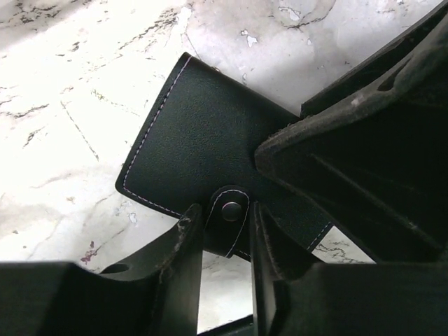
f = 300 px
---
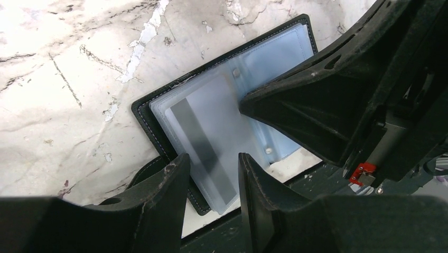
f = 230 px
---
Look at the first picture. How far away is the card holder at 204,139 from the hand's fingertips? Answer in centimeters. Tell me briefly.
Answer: From the fingertips, the distance to the card holder at 204,139 comes to 4 centimetres.
